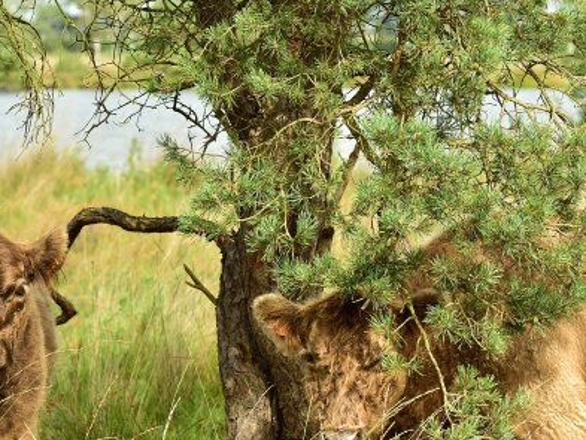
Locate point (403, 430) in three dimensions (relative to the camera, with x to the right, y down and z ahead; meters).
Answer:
(0.51, 0.97, 12.11)

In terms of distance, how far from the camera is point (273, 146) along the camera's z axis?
443 inches

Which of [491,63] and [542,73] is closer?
[491,63]

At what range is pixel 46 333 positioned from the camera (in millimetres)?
14915

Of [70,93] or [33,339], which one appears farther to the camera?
[70,93]

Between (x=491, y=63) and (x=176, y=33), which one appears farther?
(x=176, y=33)

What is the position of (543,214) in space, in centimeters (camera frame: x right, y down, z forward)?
(91, -2, 958)

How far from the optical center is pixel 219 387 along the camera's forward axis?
54.9 feet

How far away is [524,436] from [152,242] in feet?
40.6

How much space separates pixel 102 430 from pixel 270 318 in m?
4.05

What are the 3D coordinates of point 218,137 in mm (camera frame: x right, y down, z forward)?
(-357, -393, 12685)

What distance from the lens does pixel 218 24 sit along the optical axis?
10.7m

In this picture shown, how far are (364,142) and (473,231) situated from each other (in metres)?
0.57

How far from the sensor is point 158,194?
28.3 m

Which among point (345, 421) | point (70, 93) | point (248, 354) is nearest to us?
point (345, 421)

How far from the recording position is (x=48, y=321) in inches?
593

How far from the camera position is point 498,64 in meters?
9.73

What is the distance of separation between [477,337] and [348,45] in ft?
4.25

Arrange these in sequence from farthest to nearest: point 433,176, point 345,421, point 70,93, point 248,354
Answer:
1. point 70,93
2. point 248,354
3. point 345,421
4. point 433,176

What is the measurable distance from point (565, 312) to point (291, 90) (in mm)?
1457

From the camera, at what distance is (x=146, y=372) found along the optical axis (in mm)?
16776

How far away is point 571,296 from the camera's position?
33.8 feet

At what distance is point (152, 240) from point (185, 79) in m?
13.4
